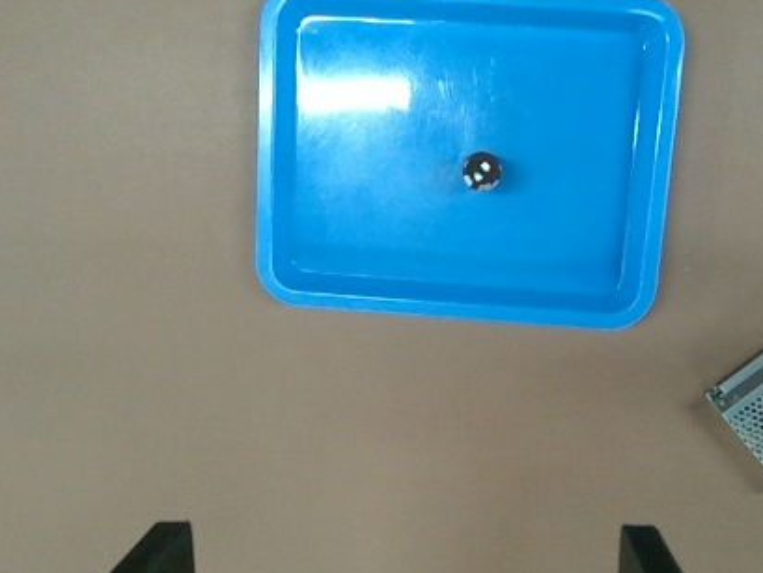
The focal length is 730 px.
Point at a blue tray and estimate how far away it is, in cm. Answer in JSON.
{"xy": [398, 86], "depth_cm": 60.1}
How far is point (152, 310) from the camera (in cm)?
65.0
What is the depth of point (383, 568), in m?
0.685
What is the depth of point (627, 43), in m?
0.585
